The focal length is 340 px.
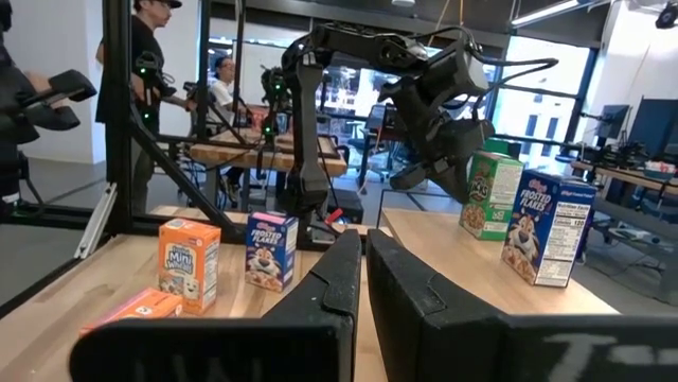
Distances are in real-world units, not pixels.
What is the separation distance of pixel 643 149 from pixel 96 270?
425.2 centimetres

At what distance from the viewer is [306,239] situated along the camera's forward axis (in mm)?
745

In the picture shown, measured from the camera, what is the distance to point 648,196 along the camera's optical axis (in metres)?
3.325

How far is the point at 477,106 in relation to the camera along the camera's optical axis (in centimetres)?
47.6

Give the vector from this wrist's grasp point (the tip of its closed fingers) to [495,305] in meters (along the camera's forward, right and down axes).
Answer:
(0.227, 0.145, 0.095)

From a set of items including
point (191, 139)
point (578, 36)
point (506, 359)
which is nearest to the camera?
point (506, 359)

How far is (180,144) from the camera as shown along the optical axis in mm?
1907

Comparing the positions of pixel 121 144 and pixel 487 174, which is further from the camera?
pixel 121 144

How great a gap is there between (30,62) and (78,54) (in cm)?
47.9

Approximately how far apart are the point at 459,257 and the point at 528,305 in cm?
10.8

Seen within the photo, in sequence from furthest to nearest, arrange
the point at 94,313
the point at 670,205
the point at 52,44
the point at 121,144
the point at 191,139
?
the point at 52,44 > the point at 670,205 > the point at 191,139 > the point at 121,144 > the point at 94,313

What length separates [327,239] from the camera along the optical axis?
76.1cm

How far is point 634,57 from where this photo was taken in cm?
405.6

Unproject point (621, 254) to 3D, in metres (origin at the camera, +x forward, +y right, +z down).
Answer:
(3.368, 2.817, 0.645)

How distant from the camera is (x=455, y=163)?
0.506m

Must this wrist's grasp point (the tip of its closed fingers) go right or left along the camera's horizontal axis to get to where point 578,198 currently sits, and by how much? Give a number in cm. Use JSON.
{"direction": "right", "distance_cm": 24.5}

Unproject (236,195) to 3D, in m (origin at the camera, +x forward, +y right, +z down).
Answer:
(3.015, -0.879, 0.059)

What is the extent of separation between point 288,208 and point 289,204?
0.011 metres

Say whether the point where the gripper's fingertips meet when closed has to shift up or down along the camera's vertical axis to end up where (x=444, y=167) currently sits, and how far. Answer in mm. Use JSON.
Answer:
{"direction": "up", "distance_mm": 51}

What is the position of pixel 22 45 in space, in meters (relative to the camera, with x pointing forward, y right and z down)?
(3.500, -3.227, -1.474)

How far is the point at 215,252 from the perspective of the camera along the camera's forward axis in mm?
500

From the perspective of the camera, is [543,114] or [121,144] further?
[543,114]

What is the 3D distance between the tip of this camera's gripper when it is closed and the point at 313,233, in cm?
66.6

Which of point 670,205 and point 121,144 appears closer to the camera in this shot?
point 121,144

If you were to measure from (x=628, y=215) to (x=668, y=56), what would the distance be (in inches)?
79.62

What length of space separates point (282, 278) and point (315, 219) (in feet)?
0.728

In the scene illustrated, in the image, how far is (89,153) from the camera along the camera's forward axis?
12.868ft
